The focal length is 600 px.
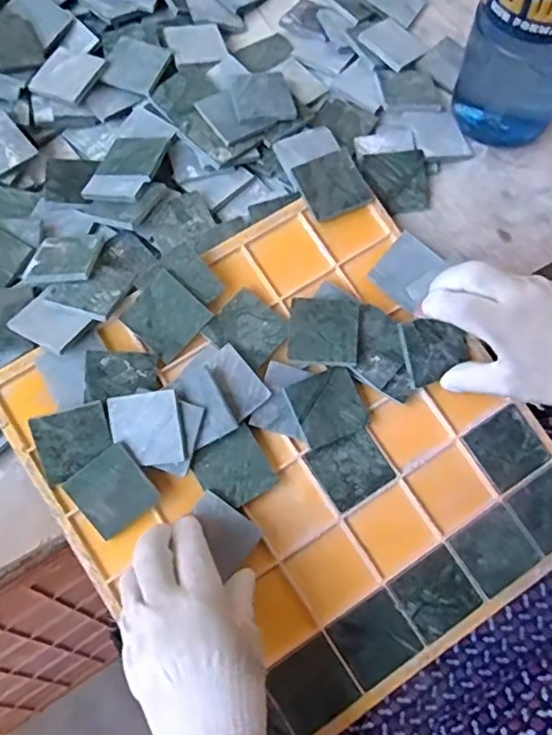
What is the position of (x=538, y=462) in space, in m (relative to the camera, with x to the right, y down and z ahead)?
(0.191, 0.069, 0.437)

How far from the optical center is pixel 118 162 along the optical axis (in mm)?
495

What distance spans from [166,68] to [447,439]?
39.2 cm

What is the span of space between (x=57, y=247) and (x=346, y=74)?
11.59 inches

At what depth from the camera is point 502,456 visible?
1.431 feet

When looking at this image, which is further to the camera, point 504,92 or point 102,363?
point 504,92

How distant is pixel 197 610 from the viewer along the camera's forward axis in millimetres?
331

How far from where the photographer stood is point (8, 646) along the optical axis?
2.060ft

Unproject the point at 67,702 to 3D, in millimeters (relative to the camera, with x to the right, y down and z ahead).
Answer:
(-282, 452, 796)

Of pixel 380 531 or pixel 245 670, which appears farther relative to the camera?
pixel 380 531

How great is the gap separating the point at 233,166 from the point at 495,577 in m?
0.376

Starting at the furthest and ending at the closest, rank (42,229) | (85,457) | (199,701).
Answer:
1. (42,229)
2. (85,457)
3. (199,701)

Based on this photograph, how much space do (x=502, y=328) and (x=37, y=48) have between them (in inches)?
17.89

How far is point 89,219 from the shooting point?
1.578ft

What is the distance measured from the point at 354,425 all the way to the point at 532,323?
0.445 feet

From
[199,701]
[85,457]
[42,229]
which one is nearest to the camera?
[199,701]

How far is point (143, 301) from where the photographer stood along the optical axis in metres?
0.440

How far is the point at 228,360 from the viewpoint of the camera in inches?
16.97

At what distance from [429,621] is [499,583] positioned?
0.057m

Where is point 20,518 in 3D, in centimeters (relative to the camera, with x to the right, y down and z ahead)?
(-18.1, 10.7, 42.4)

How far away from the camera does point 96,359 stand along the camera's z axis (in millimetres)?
422

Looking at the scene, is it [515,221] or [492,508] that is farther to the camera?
[515,221]

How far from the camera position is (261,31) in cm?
58.2
